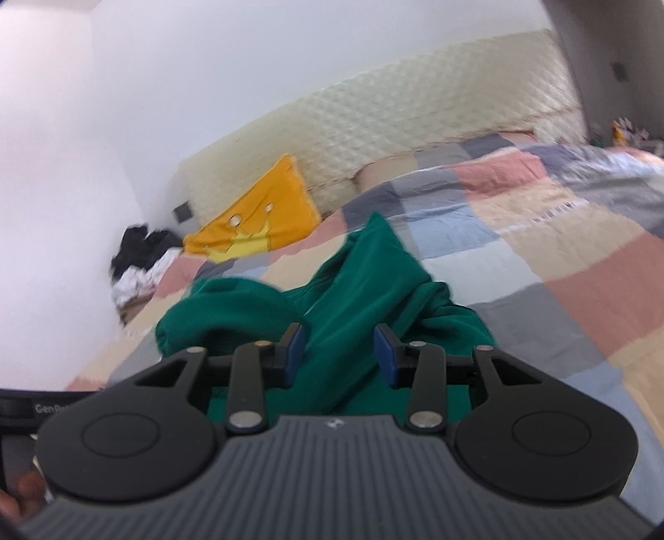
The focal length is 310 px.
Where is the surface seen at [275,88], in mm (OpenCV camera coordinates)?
(-275, -717, 1150)

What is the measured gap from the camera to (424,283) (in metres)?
0.369

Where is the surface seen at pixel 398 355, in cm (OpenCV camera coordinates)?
(2.0, 3.4, 10.1)

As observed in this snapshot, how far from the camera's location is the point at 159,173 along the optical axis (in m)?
1.410

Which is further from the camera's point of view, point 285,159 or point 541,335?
point 285,159

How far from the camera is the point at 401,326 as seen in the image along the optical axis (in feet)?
1.058

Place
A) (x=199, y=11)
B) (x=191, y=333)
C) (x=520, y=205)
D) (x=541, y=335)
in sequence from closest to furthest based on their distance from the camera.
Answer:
(x=191, y=333) < (x=541, y=335) < (x=520, y=205) < (x=199, y=11)

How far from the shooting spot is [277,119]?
1139mm

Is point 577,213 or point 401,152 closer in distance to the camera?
point 577,213

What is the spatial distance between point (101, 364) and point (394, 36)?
1.520 metres

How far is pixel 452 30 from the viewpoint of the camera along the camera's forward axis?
92.8 cm

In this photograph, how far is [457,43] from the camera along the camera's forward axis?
908 mm

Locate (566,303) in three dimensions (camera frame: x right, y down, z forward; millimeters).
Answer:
(279, 58, 301)

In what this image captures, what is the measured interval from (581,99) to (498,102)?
16.16 inches

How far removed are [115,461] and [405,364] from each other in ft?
0.291

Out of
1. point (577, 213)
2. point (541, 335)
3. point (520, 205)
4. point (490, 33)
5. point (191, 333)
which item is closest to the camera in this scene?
point (191, 333)

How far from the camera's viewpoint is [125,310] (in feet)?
4.025

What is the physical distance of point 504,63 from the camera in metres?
0.882

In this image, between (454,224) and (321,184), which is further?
(321,184)

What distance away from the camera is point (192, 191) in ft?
4.353

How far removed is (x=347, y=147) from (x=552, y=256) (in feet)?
2.883

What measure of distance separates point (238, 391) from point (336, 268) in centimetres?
40.8

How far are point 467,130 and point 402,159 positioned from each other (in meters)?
0.280
